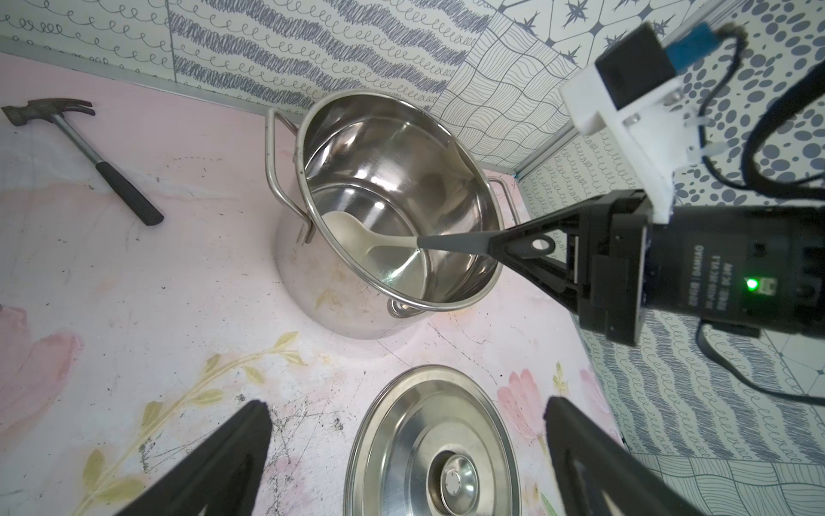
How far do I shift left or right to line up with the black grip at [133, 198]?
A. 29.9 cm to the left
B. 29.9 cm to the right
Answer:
A. 29.9 cm to the left
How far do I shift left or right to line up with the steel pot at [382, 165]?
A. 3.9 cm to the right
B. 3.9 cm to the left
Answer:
B. 3.9 cm to the left
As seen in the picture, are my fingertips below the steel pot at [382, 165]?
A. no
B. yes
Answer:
B. yes
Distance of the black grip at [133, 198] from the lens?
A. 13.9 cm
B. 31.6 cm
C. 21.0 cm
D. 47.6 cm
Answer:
B. 31.6 cm
